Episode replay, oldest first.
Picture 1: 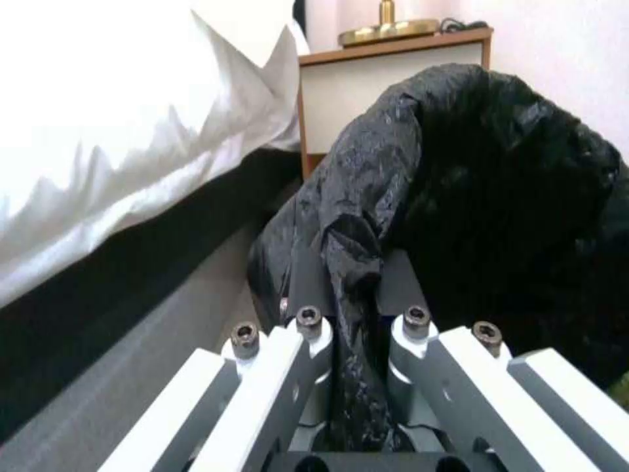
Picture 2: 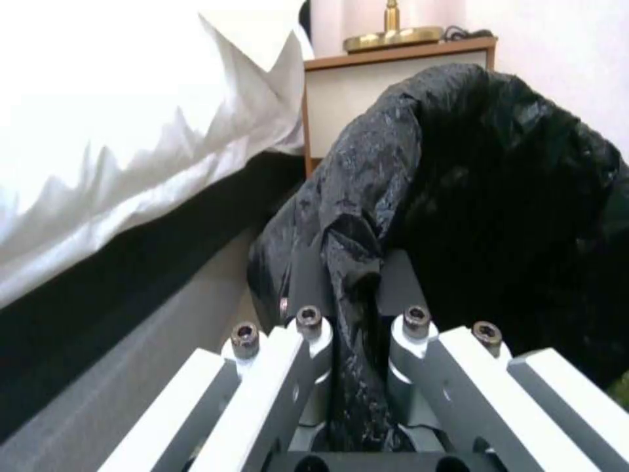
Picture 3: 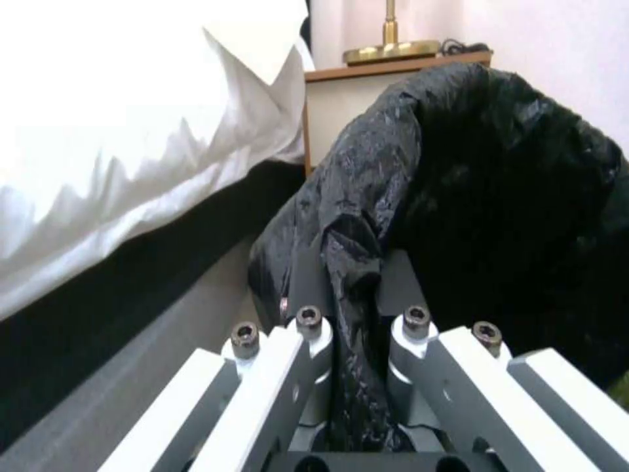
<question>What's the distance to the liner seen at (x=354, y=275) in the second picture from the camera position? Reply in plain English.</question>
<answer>The liner seen at (x=354, y=275) in the second picture lies at roughly 10.2cm from the camera.</answer>
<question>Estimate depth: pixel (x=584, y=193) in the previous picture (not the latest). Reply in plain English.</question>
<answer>The image puts pixel (x=584, y=193) in the previous picture (not the latest) at a depth of 18.1cm.</answer>
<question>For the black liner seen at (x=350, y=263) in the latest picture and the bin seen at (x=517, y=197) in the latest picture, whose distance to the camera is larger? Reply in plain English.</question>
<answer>As for the black liner seen at (x=350, y=263) in the latest picture and the bin seen at (x=517, y=197) in the latest picture, the farther away is the bin.</answer>
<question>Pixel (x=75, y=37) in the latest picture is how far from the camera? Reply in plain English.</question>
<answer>Measured from the camera, pixel (x=75, y=37) in the latest picture is 31.9cm away.</answer>
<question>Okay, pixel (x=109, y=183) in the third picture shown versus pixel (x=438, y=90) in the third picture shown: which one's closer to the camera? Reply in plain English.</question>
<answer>From the camera's viewpoint, the closer of pixel (x=109, y=183) in the third picture shown and pixel (x=438, y=90) in the third picture shown is pixel (x=438, y=90) in the third picture shown.</answer>
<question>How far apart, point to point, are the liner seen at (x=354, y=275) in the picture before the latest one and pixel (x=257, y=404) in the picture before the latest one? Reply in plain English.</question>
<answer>As the crow flies, the liner seen at (x=354, y=275) in the picture before the latest one to pixel (x=257, y=404) in the picture before the latest one is 4.5cm.</answer>
